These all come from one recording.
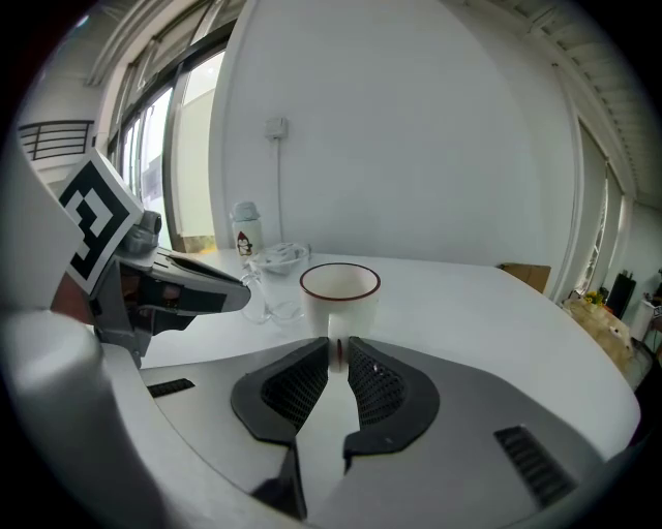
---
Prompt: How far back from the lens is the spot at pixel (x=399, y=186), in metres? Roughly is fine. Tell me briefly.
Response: Around 0.52 m.

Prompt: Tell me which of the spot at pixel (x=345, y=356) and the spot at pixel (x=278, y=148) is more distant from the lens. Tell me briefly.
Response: The farther one is the spot at pixel (x=278, y=148).

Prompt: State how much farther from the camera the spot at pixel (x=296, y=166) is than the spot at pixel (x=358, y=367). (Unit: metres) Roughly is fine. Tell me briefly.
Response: Estimated 0.45 m.

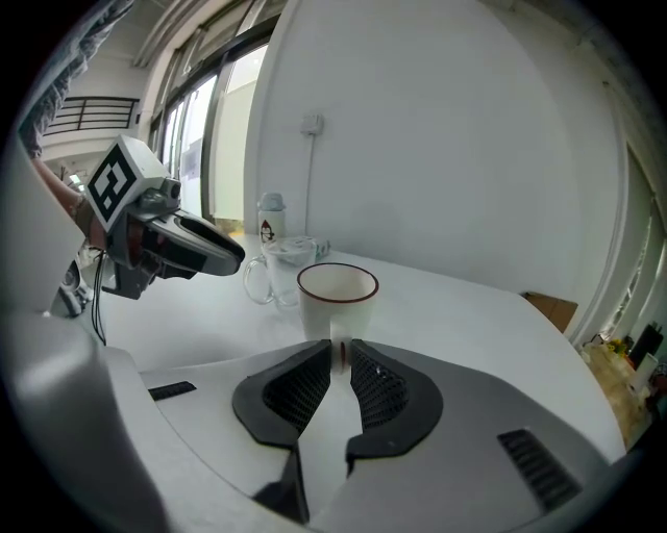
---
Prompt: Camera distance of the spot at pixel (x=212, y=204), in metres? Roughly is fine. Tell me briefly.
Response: Around 1.29 m.

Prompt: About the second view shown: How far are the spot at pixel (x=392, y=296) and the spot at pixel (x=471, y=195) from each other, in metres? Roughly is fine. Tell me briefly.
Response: The distance is about 0.49 m.

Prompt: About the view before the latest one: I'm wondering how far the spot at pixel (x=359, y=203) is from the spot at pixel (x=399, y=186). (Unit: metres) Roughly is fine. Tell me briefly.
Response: Looks like 0.16 m.

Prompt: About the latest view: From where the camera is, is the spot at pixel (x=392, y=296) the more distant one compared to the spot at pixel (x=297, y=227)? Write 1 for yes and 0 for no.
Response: 0

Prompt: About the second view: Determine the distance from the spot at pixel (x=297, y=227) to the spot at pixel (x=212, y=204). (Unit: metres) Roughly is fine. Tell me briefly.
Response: It comes to 1.33 m.

